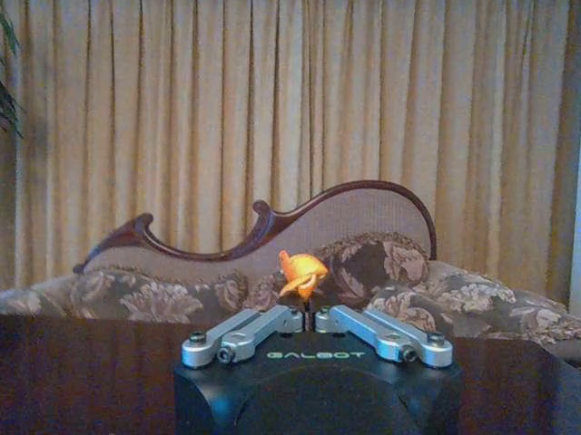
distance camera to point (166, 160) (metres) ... 2.20
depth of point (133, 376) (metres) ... 0.35
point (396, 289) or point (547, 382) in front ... point (547, 382)
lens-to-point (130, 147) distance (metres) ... 2.23
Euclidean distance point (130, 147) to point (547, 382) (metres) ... 2.33
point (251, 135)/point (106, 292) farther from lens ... point (251, 135)
